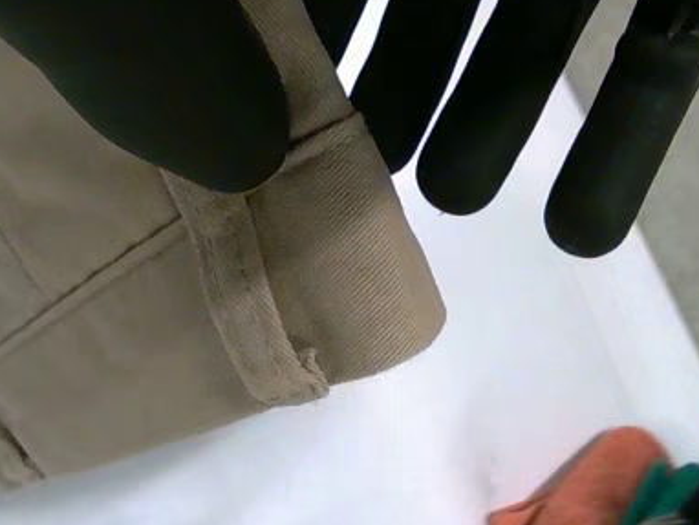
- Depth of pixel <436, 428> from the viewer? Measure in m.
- Along the camera's viewing axis, pixel <436, 428> is 0.414 m out.
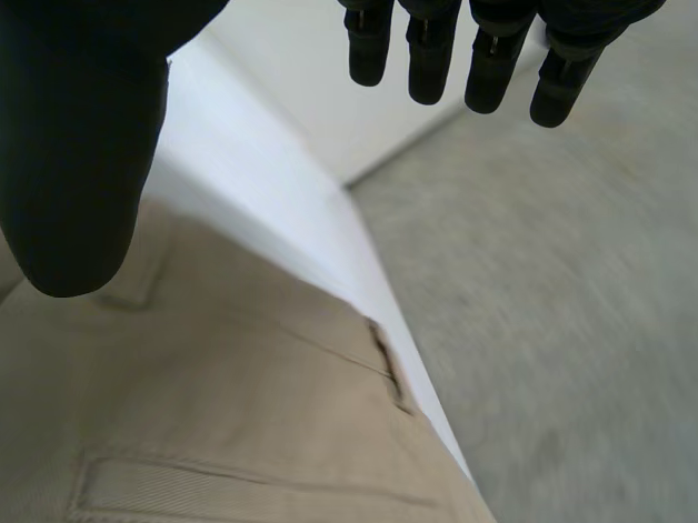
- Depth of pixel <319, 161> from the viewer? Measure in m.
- Along the camera's viewing axis, pixel <319, 161> is 0.844 m out.
